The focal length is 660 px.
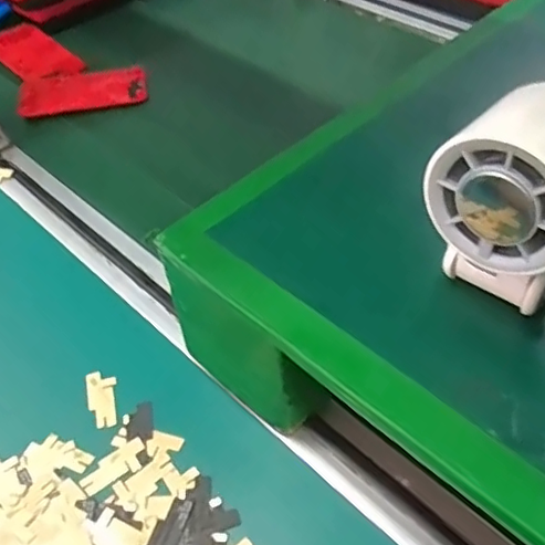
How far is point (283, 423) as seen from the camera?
1.250ft

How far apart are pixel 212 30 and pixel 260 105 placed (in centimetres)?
13.5

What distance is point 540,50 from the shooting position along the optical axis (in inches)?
17.17

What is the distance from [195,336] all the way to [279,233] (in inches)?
3.58

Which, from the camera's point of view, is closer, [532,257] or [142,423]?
[532,257]

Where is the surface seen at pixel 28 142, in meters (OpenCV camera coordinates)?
(-0.241, -0.129, 0.643)

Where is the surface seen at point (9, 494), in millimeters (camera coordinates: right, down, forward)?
(-145, 122, 370)

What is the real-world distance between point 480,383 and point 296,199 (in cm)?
13.9

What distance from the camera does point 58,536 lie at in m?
0.353

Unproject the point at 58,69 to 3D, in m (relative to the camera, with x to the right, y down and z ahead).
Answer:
(-0.220, -0.209, 0.664)

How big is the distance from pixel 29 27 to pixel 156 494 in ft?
1.836

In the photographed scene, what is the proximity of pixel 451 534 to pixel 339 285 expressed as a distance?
14.0cm

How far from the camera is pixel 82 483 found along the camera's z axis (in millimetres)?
375

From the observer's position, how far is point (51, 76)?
0.658 meters

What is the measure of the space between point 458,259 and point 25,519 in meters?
0.265

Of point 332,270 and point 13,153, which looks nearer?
point 332,270

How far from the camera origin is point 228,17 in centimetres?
74.8

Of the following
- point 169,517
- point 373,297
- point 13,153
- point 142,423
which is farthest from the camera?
point 13,153

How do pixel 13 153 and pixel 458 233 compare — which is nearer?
pixel 458 233

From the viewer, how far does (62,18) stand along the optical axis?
2.432 feet

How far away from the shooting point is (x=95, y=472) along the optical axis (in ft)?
1.242

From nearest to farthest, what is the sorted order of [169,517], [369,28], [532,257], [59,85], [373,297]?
[532,257] → [373,297] → [169,517] → [59,85] → [369,28]

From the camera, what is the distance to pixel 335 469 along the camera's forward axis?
37.3 centimetres
